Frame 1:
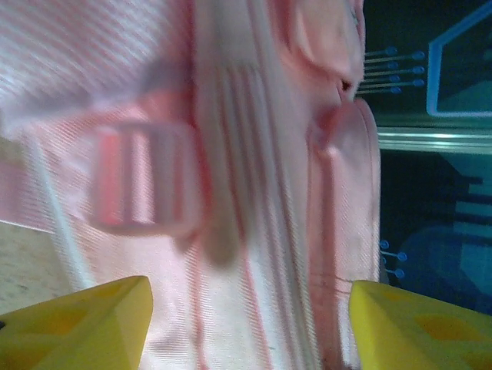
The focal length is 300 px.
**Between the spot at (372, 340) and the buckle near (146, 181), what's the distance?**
Looks like 8.7 cm.

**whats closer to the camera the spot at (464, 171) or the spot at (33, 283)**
The spot at (33, 283) is nearer the lens.

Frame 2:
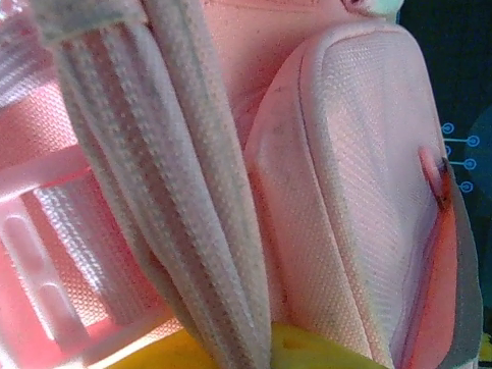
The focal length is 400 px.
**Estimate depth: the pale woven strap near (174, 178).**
That's 5.7 cm.

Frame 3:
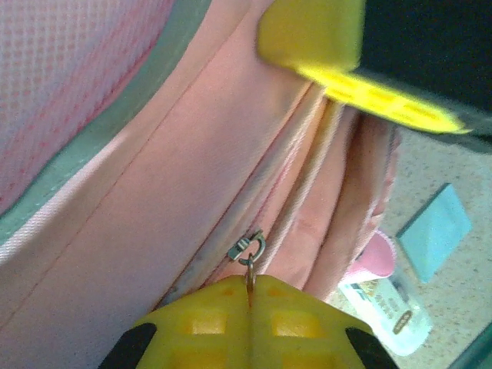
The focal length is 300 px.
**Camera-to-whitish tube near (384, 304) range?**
Somewhere near 21.6 cm.

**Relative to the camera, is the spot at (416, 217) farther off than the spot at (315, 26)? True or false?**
true

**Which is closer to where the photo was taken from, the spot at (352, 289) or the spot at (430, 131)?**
The nearer one is the spot at (430, 131).

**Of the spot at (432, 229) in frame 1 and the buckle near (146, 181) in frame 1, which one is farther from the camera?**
The spot at (432, 229) in frame 1, it's more distant.

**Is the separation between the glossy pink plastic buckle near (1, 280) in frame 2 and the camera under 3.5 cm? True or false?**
false

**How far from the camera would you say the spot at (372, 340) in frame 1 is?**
Looks like 7.7 cm.

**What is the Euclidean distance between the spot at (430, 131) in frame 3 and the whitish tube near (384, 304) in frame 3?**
~16.6 cm

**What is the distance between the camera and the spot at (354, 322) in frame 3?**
Maybe 6.4 cm.

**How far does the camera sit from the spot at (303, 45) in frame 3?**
7.8 cm or so.

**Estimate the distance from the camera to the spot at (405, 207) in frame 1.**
That's 67.8 cm.

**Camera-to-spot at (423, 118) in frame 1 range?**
Maybe 64.3 cm.

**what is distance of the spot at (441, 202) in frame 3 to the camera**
It's about 26.0 cm away.

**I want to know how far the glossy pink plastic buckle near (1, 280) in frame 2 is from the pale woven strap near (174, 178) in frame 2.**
~5.1 cm

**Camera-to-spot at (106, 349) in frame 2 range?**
Estimated at 8.1 cm.

